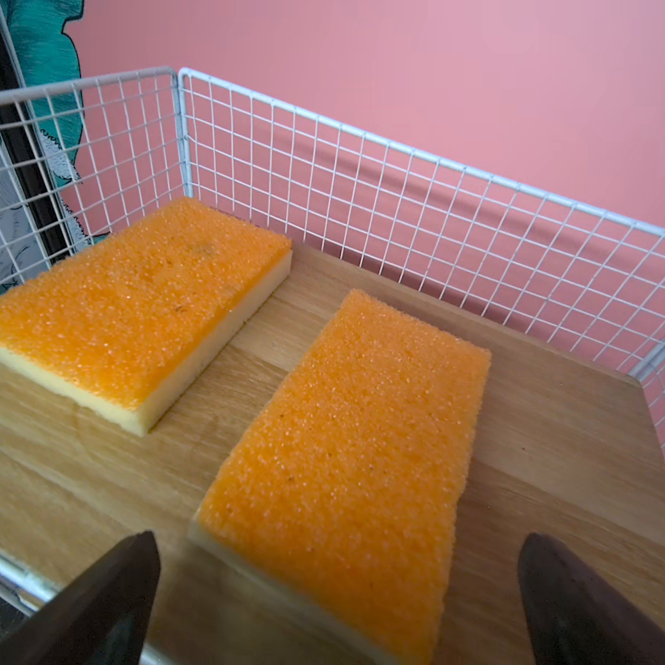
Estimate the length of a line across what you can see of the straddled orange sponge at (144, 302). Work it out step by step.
Physical size ≈ 7.1 cm
Edge pixels: (86, 250), (209, 360)
Size in pixels = √((209 - 86)² + (360 - 250)²) = 165 px
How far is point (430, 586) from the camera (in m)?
0.096
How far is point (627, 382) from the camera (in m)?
0.201
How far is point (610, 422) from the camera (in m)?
0.178
